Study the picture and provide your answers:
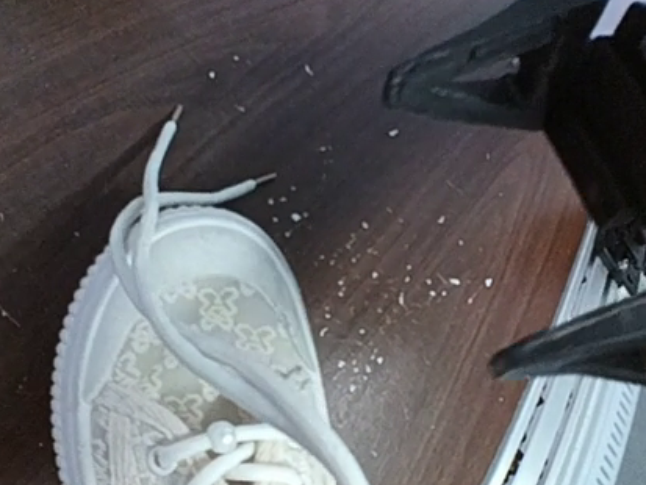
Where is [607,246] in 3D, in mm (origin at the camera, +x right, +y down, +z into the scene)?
(260, 3, 434)

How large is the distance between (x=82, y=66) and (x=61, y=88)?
0.057ft

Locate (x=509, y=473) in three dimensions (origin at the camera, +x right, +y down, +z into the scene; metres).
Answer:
(0.113, 0.143, 0.290)

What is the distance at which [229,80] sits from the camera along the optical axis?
280mm

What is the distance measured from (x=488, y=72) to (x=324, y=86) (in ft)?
0.51

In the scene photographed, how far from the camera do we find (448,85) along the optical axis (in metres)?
0.16

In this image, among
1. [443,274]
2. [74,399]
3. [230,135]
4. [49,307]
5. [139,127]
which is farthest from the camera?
[443,274]

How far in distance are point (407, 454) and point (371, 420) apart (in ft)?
0.10

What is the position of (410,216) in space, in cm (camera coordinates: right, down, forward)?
(5.3, -1.6, 31.8)

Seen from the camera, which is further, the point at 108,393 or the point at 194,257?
the point at 194,257

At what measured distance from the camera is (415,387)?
10.91 inches

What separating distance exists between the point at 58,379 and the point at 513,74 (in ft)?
0.63

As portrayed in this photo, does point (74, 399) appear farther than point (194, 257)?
No

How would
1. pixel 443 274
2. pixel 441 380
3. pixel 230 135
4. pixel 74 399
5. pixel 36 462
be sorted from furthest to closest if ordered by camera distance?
1. pixel 443 274
2. pixel 441 380
3. pixel 230 135
4. pixel 36 462
5. pixel 74 399

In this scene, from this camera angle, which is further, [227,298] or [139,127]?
[139,127]

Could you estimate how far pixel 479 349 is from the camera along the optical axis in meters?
0.31

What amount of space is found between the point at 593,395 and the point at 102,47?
404mm

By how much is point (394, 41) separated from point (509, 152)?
5.08 inches

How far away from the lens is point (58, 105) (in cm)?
22.2

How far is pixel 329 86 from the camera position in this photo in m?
0.32

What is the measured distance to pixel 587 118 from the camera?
0.17 m

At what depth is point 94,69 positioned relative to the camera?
23.8cm

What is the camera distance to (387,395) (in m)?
0.27
